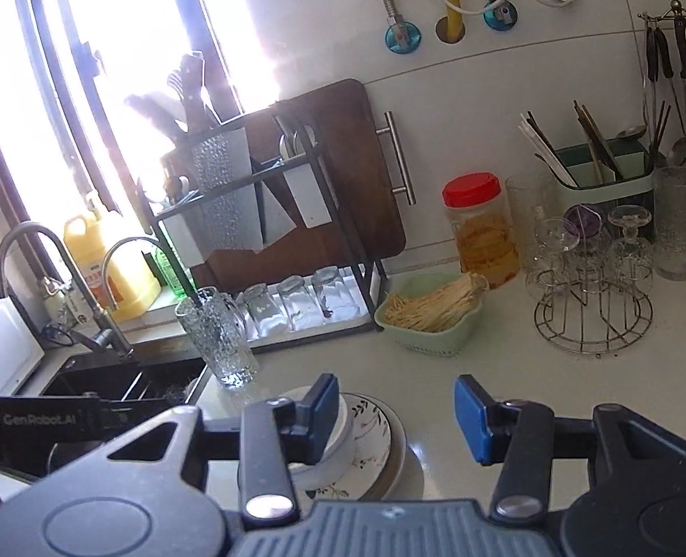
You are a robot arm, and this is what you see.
What distance is the plate at 369,432 from the camera at in centimeters? Roughly is fine.
45 cm
what is distance of the spot at 462,166 to the camera
Use centimeters. Roughly is fine.
65 cm
hey which is further back, the spot at 268,254 or the spot at 414,415
the spot at 268,254
What's the distance from my viewpoint to the spot at 518,283 in centimeters? Roughly is fine.
63 cm
Estimate how far the plate at 369,432 lies from the spot at 518,283 in the physical scene. Use centimeters. Roughly is fine.
35 cm
Give the depth of the spot at 139,272 relative to the camera. Use centimeters. Roughly is fine.
99 cm
Is the spot at 112,394 in front of the spot at 489,261, as seen from the camera? Return a boolean.
false
